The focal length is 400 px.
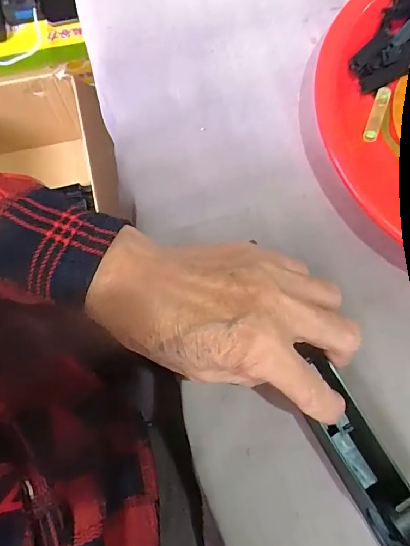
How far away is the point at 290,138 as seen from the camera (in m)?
0.292

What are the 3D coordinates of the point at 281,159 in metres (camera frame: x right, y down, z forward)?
(0.055, -0.081, 0.289)

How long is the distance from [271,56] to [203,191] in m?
0.124

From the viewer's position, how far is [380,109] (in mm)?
292

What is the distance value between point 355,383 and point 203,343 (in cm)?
11.0

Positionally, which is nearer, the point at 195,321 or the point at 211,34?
the point at 195,321

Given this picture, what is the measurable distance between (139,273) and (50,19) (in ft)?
2.869

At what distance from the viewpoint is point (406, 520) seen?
0.707 feet

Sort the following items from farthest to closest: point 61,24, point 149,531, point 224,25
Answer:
point 61,24, point 224,25, point 149,531

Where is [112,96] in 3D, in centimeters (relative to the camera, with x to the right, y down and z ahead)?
(-6.8, -13.0, 29.9)

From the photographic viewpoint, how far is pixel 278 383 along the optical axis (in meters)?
0.189

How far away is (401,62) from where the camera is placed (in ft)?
0.995

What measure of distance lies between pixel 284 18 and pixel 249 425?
30.4cm

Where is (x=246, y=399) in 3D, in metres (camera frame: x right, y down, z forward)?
(0.024, 0.075, 0.240)

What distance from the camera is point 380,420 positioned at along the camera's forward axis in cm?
23.8

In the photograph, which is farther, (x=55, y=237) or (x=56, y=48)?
(x=56, y=48)

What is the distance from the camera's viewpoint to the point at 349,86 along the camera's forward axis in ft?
0.960

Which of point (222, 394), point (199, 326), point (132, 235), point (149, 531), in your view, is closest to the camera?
point (199, 326)

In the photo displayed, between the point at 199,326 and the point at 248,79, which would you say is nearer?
the point at 199,326

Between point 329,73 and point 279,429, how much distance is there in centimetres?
24.4

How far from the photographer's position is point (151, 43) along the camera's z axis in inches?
12.21

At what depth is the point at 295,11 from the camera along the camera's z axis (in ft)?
1.050

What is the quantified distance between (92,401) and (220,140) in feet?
0.685
